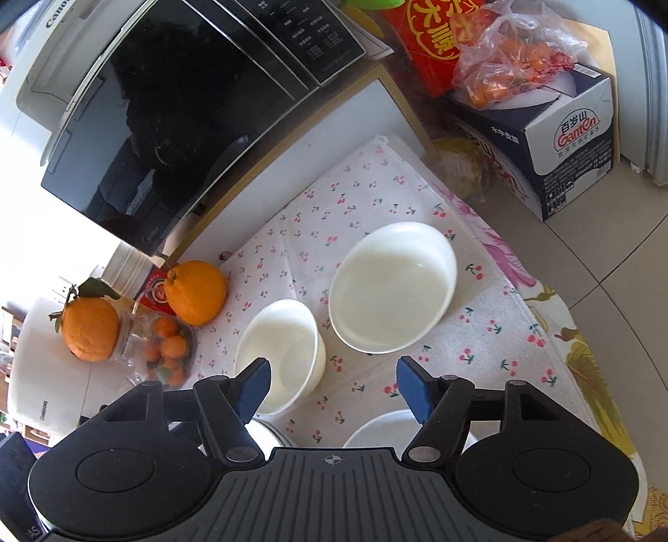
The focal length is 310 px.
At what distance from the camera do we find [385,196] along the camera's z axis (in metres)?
0.339

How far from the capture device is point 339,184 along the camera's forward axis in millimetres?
407

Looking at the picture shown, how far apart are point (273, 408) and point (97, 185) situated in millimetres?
376

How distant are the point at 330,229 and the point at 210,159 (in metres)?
0.186

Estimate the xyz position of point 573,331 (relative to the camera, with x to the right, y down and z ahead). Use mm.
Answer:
(181, 32, 184)

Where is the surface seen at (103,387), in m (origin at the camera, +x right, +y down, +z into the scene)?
(-0.371, 0.158, 0.381)

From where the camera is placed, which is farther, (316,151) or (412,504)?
(316,151)

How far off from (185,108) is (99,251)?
0.421 m

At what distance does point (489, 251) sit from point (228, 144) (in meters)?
0.327

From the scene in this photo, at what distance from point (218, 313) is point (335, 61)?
0.379 metres

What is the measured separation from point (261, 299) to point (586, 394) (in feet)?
1.202

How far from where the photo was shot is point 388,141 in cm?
37.4

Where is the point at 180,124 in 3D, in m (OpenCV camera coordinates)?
(-0.193, -0.207, 0.316)

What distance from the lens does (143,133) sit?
11.97 inches

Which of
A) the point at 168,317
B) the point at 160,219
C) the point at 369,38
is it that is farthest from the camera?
the point at 168,317

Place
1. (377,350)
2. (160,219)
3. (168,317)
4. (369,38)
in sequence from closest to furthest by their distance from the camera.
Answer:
(377,350), (369,38), (160,219), (168,317)

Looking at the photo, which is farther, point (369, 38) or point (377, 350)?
point (369, 38)

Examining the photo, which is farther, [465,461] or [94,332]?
[94,332]

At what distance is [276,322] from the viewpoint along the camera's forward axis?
31.2 cm

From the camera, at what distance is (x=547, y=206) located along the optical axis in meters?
0.465

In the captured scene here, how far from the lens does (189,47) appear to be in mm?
250

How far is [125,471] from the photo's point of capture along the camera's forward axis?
1.68 inches

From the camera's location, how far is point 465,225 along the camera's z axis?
0.258 meters
